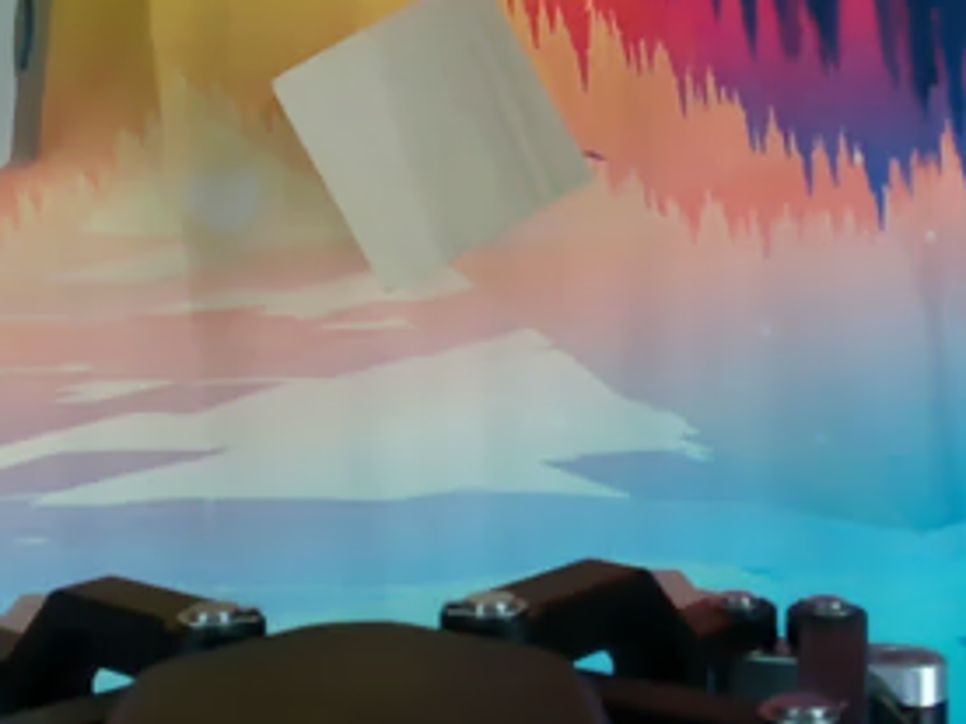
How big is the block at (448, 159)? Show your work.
Actual size ≈ 6.0 cm
Endpoints: (373, 27), (494, 240)
Apparent size = √((494 − 373)² + (240 − 27)²) = 245 px
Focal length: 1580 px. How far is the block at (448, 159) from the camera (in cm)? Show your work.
Distance from the camera = focal length × actual size ÷ apparent size = 1580 × 6.0 ÷ 245 = 38.7 cm
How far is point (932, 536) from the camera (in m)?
0.447
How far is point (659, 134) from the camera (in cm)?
44.4
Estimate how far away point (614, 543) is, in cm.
44.6
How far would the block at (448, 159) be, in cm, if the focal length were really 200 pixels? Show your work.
Distance from the camera = focal length × actual size ÷ apparent size = 200 × 6.0 ÷ 245 = 4.9 cm
